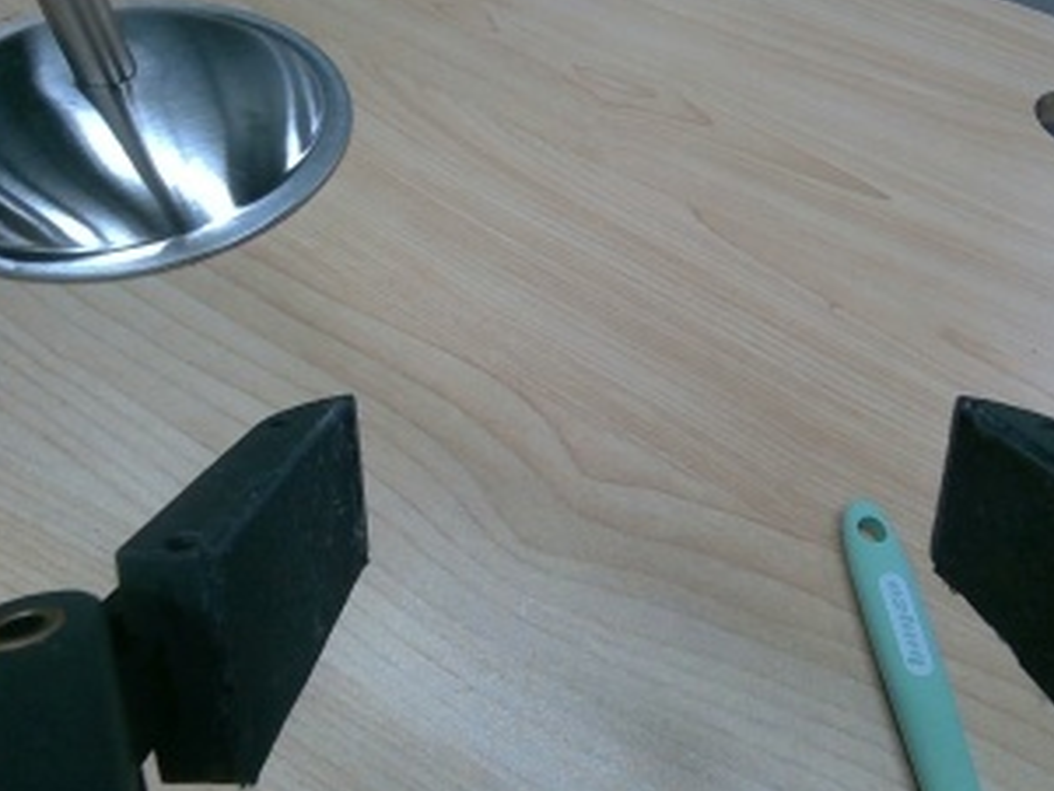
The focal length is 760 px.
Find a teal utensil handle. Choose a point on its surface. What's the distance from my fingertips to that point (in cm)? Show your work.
Where the fingertips would meet: pixel (643, 432), depth ~ 11.2 cm
Teal utensil handle: pixel (901, 635), depth ~ 17.5 cm
Ahead = object depth - fingertip depth = 17.5 - 11.2 = 6.3 cm
Right of the fingertips ~ 6.4 cm
Down from the fingertips ~ 5.0 cm
Total distance = sqrt(ahead**2 + right**2 + down**2) = sqrt(6.3**2 + 6.4**2 + 5.0**2) = 10.3 cm
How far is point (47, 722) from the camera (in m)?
0.05
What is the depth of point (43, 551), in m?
0.17
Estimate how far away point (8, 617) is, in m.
0.06
